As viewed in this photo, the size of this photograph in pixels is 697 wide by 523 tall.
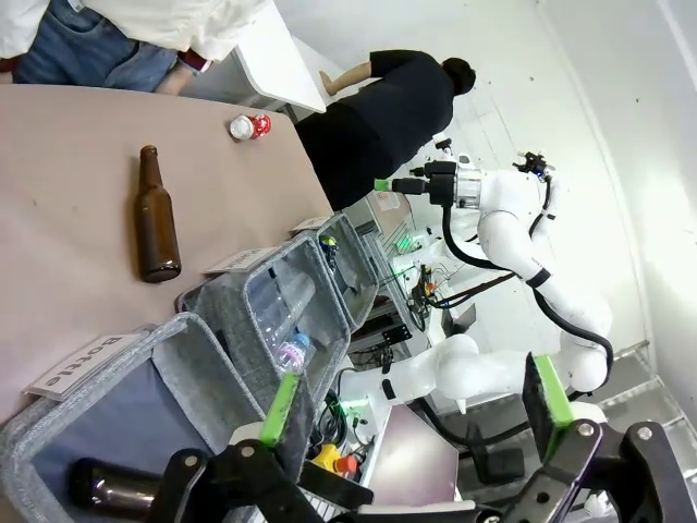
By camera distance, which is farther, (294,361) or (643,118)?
(643,118)

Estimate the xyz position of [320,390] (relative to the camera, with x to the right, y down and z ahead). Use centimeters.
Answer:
(-4.3, 19.3, 59.8)

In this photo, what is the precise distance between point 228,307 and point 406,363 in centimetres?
64.5

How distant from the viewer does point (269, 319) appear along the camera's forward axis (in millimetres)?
678

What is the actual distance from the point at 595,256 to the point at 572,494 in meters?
3.860

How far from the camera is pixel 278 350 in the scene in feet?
2.179

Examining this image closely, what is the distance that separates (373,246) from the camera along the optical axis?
2.044m

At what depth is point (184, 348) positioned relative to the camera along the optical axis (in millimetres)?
444

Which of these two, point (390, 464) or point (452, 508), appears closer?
point (452, 508)

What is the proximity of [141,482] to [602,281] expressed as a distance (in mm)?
3915

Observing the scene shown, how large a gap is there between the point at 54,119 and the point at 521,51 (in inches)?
145.31

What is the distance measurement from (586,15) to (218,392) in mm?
3420

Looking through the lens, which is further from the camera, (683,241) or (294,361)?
(683,241)

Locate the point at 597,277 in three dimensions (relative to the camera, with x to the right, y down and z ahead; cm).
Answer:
(235.7, 9.2, 322.5)

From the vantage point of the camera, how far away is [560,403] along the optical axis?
0.099 metres

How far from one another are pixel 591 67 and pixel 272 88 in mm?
2898

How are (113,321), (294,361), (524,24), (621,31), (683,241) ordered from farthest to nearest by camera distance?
(524,24), (683,241), (621,31), (294,361), (113,321)

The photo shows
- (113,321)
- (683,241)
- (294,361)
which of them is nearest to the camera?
(113,321)

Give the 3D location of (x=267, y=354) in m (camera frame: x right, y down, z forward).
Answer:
(-0.100, 0.108, 0.475)

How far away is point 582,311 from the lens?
2.153 feet

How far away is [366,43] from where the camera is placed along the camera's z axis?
3109 millimetres

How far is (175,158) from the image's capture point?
0.597 m

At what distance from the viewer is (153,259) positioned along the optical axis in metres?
0.443
